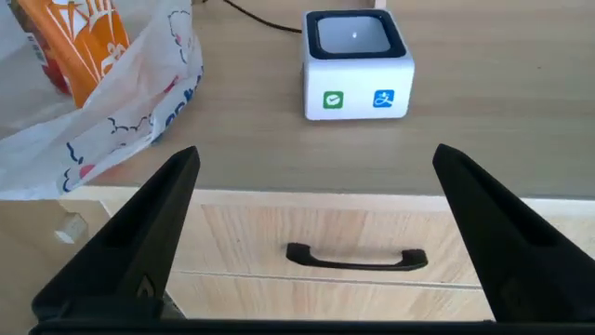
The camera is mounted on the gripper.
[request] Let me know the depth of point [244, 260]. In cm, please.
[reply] 30.7
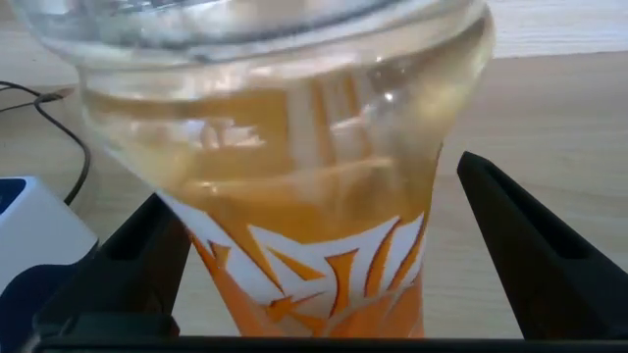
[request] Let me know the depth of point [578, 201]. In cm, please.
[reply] 18.0
